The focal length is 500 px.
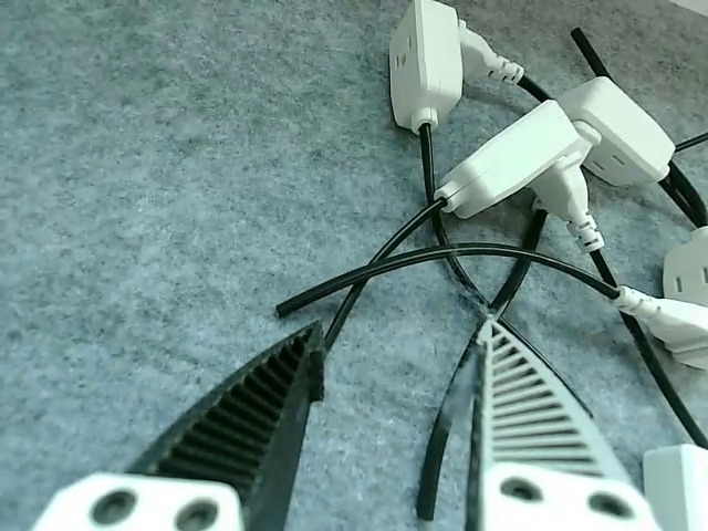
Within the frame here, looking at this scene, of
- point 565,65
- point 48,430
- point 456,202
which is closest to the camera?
point 48,430

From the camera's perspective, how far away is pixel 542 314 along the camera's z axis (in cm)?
20.9

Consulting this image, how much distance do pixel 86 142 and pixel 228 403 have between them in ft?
0.491

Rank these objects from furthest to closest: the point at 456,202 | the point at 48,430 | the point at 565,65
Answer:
the point at 565,65, the point at 456,202, the point at 48,430

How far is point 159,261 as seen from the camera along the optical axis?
181mm

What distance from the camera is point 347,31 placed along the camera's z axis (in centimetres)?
27.3

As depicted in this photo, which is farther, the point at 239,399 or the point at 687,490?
the point at 687,490

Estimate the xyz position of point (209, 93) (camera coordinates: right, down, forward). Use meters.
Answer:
(-0.066, -0.080, 0.227)

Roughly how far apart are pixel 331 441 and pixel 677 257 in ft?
0.560

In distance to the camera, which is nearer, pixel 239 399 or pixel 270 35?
pixel 239 399

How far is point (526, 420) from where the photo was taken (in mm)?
101

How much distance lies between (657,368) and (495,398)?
0.428ft

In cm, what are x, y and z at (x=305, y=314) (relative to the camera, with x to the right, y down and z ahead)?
(-1.8, 1.7, 18.5)

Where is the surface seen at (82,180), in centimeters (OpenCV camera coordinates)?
(-10.3, -3.3, 19.0)

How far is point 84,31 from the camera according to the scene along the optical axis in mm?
227

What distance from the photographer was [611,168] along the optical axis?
9.46 inches

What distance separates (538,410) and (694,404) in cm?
14.4

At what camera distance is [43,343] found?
15.9 centimetres

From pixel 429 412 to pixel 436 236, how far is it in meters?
0.074

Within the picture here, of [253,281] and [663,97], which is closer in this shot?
[253,281]

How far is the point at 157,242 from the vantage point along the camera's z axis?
0.605 ft

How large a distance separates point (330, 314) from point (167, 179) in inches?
3.34

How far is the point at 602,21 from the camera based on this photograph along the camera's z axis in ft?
1.126
